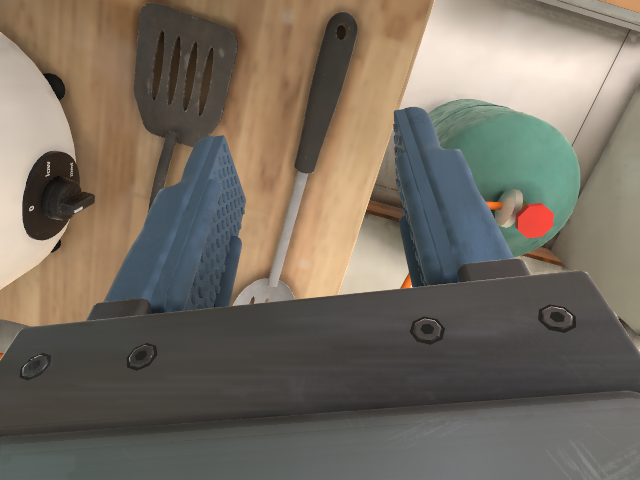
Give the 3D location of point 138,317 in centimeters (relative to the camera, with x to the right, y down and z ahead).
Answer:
(-3.1, 1.3, 7.3)

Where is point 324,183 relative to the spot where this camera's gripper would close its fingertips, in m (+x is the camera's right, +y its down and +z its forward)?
(0.006, -0.021, 0.226)

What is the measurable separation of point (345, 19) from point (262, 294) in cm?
24.9

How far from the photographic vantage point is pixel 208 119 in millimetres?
356

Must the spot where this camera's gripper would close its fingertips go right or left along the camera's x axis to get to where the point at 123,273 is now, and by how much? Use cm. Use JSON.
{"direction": "left", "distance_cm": 4.2}

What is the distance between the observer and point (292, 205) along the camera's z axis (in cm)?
37.3

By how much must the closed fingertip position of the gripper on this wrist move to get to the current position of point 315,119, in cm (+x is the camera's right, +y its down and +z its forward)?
(-0.2, -6.7, 19.0)

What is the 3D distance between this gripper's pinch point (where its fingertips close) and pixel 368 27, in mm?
225

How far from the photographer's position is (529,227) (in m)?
0.706

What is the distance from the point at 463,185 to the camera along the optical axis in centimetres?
10.2

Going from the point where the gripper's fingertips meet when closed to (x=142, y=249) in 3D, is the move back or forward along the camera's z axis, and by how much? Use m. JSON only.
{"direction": "back", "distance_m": 0.049}

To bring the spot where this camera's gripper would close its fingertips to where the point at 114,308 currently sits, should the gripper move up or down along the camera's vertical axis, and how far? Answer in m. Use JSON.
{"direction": "down", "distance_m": 0.042}

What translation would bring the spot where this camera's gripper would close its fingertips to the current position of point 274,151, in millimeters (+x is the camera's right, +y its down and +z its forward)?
(-37, -47, 218)

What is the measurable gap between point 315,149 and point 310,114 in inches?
1.10

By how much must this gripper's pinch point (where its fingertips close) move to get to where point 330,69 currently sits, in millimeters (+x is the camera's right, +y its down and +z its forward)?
(10, -101, 175)

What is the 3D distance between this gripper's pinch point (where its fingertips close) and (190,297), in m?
0.071

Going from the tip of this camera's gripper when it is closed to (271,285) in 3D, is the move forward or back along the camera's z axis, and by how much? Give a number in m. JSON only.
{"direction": "forward", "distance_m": 0.253}

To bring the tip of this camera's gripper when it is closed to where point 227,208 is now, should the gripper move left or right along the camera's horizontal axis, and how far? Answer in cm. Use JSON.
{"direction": "left", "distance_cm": 2.7}

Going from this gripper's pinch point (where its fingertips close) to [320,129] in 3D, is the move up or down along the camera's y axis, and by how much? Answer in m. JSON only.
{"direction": "up", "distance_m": 0.060}
